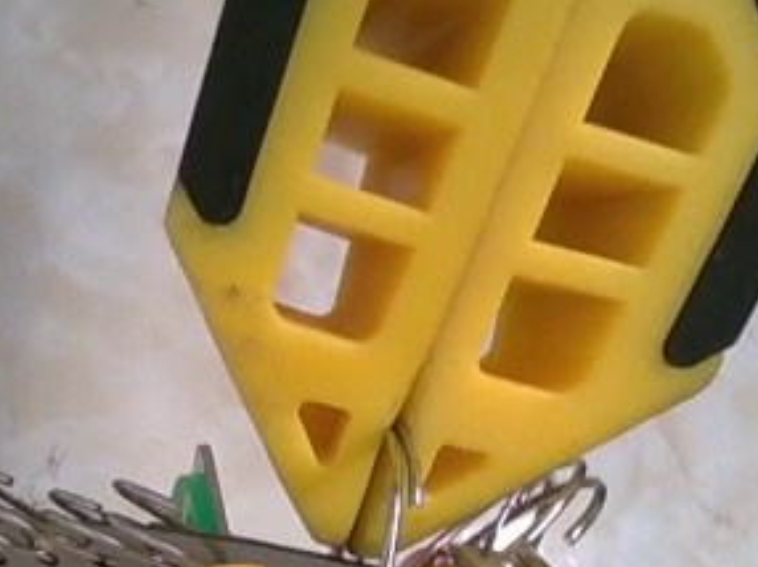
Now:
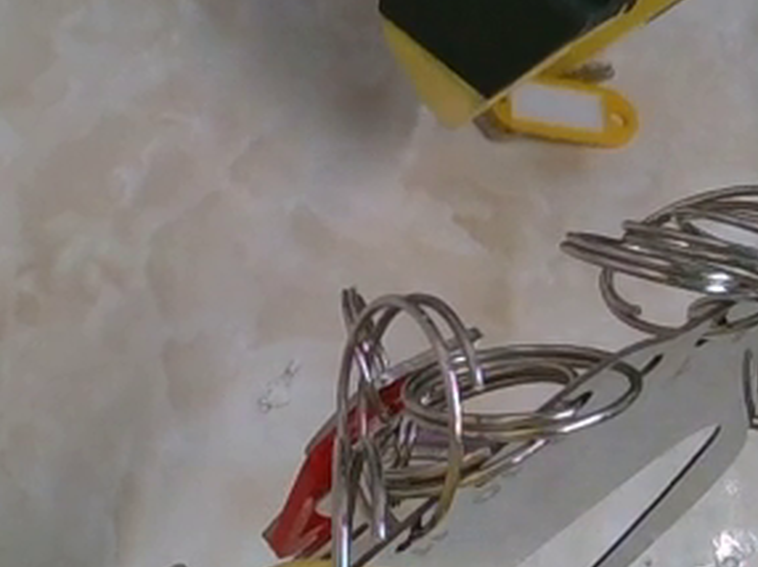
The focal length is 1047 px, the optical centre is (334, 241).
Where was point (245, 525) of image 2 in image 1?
out of view
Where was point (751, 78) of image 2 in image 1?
hidden
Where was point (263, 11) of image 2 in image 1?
out of view
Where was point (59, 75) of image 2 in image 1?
out of view
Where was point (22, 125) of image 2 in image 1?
out of view
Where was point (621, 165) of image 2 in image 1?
hidden
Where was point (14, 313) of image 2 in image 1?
out of view
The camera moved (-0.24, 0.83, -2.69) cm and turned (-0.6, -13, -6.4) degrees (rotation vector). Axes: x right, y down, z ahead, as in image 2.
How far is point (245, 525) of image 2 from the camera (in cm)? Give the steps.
In image 1: out of view, so can't triangulate
Depth by eye ≈ 24.4 cm
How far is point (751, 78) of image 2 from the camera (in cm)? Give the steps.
In image 1: hidden, so can't triangulate
Depth by eye ≈ 34.1 cm
